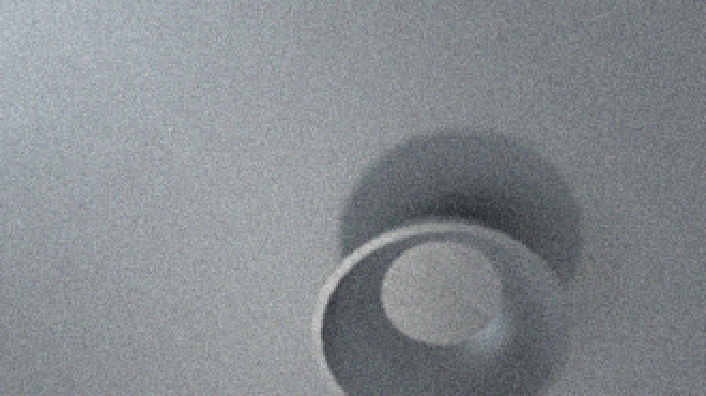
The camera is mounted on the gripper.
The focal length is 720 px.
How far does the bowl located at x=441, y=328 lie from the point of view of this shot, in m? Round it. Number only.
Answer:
0.26
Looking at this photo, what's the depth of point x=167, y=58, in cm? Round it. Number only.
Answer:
23
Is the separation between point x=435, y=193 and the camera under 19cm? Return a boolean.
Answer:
False
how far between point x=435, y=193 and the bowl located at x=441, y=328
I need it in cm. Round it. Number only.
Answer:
5
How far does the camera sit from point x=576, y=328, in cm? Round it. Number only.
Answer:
26
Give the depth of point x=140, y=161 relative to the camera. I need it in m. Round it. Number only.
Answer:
0.25
